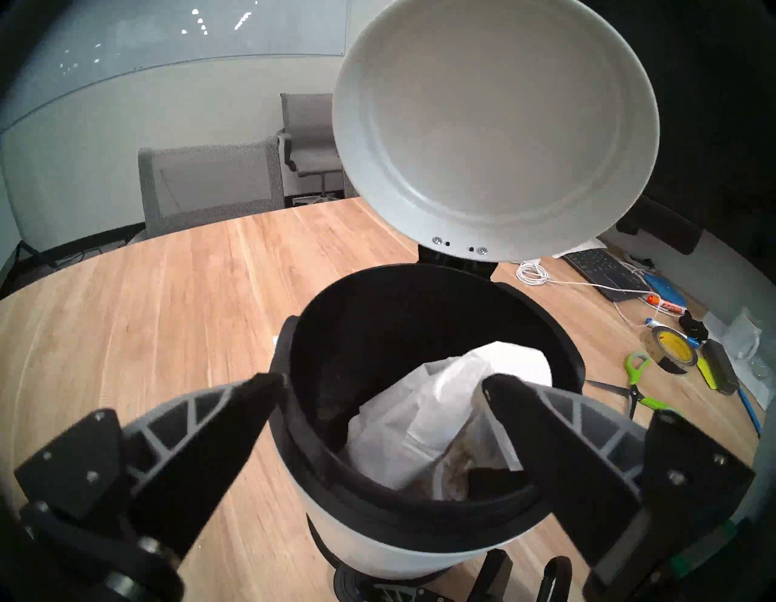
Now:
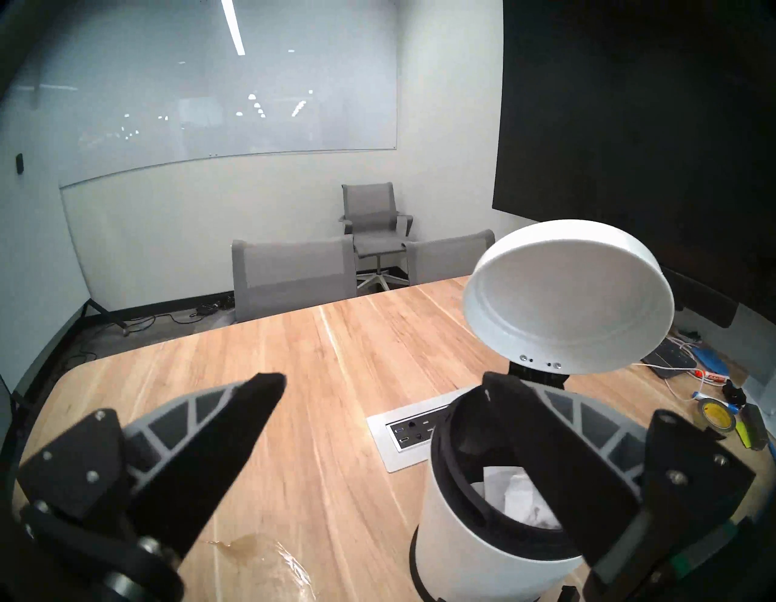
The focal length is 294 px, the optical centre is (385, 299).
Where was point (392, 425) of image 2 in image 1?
hidden
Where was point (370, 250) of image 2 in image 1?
[313, 167]
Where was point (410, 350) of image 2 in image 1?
[336, 264]
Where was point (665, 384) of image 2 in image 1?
[615, 308]
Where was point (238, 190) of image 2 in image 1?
[165, 103]
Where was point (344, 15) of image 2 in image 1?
out of view
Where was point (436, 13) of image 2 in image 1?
out of view
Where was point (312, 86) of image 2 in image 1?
out of view
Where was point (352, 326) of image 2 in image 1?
[271, 240]
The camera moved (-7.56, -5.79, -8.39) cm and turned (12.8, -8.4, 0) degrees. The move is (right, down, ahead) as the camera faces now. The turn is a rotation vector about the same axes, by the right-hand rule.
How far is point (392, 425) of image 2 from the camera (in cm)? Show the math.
Match in image 1: hidden, so can't triangulate
Depth ~ 53.2 cm
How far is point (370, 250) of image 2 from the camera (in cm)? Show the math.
Match in image 1: (313, 167)
Lens distortion: small
With the camera's turn undone = (313, 167) rotated by (-12.8, 8.4, 0) degrees = (361, 242)
Shift in x = 361 - 370 = -9 px, too small to triangulate
Depth ~ 228.2 cm
